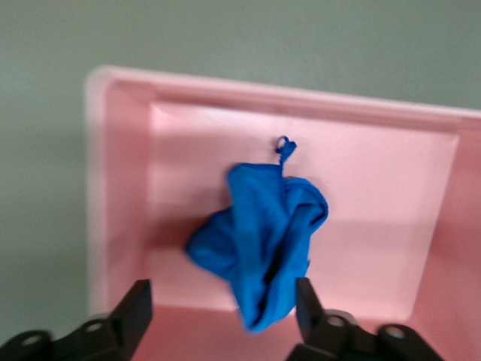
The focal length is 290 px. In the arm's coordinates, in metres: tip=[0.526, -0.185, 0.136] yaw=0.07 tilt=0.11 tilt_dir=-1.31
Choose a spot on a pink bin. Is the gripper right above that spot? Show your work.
Pink bin: at (394, 165)
Spot straight below the gripper: (227, 219)
Offset right in the picture ~ 0.167 m
Offset up in the picture ~ 0.045 m
Picture right, in the arm's axes = (cos(yaw), sin(yaw)) = (cos(0.07), sin(0.07)) = (0.998, 0.070)
Picture up, in the arm's axes = (-sin(yaw), cos(yaw)) = (-0.070, 0.998)
Move = offset right * picture right + offset up * picture up = 0.167 * (0.998, 0.070) + 0.045 * (-0.070, 0.998) = (0.164, 0.057) m
Target = tip + move = (0.526, -0.185) + (0.164, 0.057) = (0.690, -0.128) m
Distance to move = sqrt(0.164**2 + 0.057**2) = 0.174 m
Lined up (within 0.02 m)? 0.174 >= 0.02, so no
